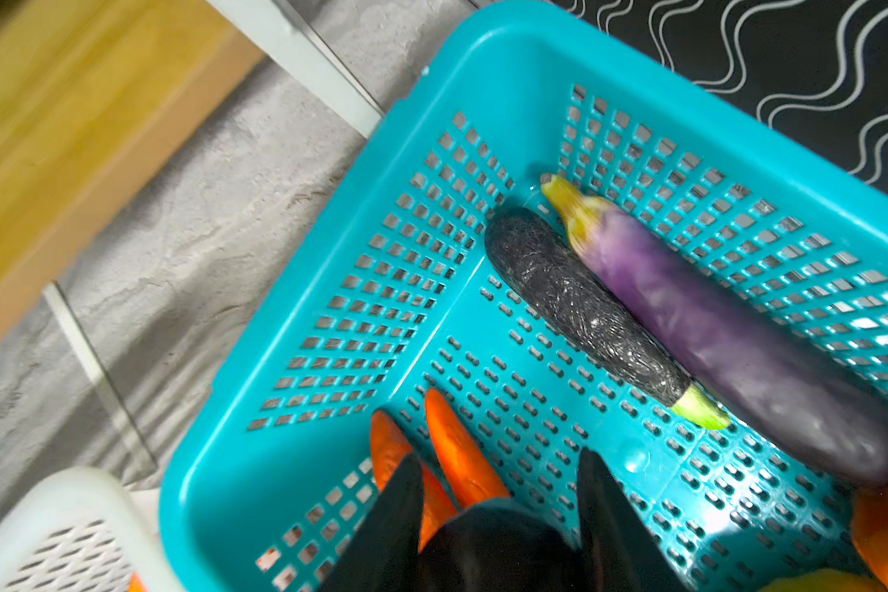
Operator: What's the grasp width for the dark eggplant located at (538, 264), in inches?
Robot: Close to 1.2 in.
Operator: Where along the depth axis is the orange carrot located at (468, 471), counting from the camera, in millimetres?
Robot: I'd say 218 mm.
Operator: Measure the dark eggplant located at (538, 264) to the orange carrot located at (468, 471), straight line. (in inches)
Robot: Somewhere around 4.6 in.
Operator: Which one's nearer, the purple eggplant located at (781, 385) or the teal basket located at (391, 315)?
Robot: The purple eggplant is closer to the camera.
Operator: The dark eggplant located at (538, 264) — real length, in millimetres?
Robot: 143 mm, roughly.
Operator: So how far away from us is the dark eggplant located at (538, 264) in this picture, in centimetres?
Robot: Its depth is about 20.9 cm.
